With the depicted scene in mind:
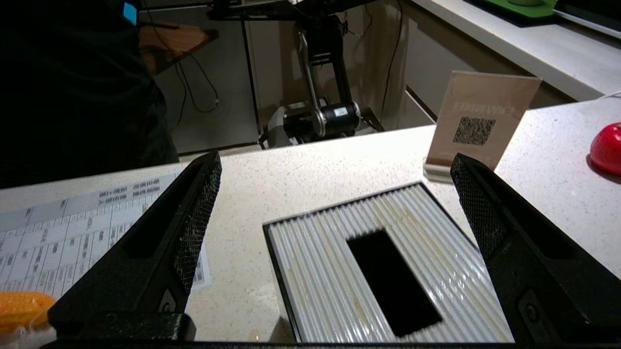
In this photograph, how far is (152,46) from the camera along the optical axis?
961 mm

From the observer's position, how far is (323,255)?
21.1 cm

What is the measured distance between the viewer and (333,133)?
1.261m

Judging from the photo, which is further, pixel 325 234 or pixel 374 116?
pixel 374 116

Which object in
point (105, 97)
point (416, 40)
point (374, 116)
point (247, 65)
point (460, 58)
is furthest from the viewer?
point (374, 116)

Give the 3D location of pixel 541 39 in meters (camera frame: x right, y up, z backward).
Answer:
(0.622, 0.380, -0.844)

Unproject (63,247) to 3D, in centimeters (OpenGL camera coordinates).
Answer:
(-30.5, -8.3, -38.3)

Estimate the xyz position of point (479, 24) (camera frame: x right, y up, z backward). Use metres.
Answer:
(0.505, 0.470, -0.941)

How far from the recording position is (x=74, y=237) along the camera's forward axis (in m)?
0.392

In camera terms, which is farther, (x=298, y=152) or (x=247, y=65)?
(x=247, y=65)

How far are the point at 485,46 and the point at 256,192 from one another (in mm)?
892

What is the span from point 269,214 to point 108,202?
8.94 inches

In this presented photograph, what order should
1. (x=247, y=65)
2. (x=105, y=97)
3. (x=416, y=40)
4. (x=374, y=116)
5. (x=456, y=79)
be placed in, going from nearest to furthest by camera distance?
(x=456, y=79), (x=105, y=97), (x=416, y=40), (x=247, y=65), (x=374, y=116)

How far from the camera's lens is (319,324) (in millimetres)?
178

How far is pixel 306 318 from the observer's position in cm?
18.0

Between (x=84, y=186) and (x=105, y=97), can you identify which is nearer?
(x=84, y=186)

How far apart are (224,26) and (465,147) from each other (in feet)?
4.385

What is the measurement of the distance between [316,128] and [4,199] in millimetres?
981

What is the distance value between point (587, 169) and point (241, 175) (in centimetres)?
53.1

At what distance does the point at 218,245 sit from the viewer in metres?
0.387

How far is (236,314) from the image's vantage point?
325 millimetres

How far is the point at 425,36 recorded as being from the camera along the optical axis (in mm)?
1240

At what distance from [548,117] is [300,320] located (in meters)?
0.634
